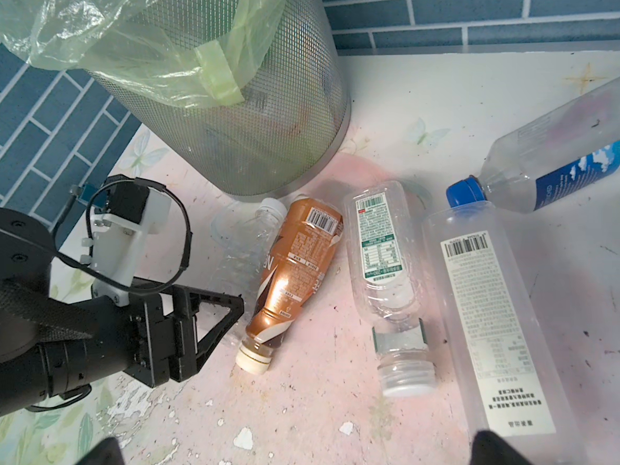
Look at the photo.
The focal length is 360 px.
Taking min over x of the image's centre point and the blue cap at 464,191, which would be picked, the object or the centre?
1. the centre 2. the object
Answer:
1
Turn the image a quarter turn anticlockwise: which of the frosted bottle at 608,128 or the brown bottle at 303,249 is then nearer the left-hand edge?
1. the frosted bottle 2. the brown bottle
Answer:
1
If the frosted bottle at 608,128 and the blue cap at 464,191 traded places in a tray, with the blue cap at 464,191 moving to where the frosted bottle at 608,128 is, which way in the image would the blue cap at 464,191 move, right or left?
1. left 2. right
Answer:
2
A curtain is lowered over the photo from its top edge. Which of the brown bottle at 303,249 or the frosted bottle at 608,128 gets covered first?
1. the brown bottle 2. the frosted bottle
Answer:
2
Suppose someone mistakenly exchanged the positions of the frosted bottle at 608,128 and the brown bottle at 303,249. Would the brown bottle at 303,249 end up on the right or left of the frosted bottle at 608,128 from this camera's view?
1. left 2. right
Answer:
2
